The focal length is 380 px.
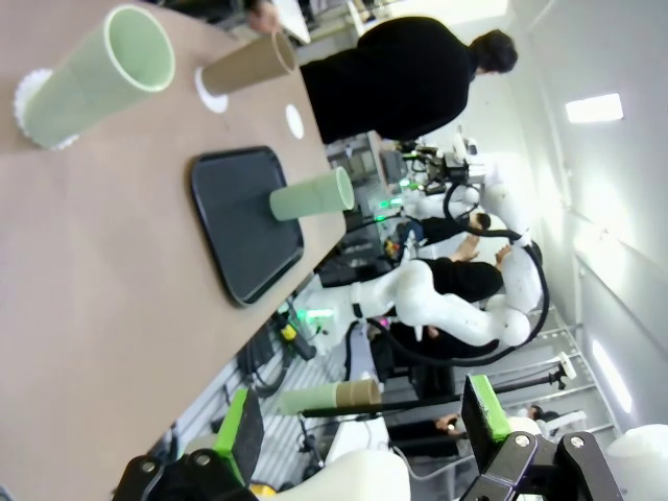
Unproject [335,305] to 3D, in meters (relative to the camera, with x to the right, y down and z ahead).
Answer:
(0.008, 0.146, 1.143)

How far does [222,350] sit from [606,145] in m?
3.322

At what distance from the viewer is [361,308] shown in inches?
44.85

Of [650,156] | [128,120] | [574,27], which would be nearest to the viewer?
[128,120]

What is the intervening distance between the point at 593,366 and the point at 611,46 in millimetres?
2991

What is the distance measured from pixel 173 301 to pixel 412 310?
0.705 metres

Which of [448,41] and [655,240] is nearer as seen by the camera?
[448,41]

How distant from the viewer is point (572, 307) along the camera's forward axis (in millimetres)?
3803

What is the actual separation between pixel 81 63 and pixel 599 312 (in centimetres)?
413.9

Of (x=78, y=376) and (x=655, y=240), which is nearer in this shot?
(x=78, y=376)

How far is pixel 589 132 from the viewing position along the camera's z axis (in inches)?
108.41

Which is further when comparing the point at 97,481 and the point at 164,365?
the point at 164,365

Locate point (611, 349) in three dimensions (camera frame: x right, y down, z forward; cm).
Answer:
(266.8, 88.7, 288.8)

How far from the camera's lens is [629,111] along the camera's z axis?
6.631 ft

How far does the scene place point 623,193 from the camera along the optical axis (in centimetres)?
241.2

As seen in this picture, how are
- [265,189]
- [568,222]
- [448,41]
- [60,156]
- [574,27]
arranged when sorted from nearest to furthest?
[60,156], [265,189], [448,41], [574,27], [568,222]

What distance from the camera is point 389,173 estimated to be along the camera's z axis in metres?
2.408

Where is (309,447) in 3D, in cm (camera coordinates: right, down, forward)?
(-6.1, 49.3, 90.2)

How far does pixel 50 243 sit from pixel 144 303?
0.472 feet

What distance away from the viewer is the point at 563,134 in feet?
10.825

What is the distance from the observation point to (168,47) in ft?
0.957

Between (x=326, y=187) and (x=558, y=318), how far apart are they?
452.2 centimetres

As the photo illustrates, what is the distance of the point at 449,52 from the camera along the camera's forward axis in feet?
3.838
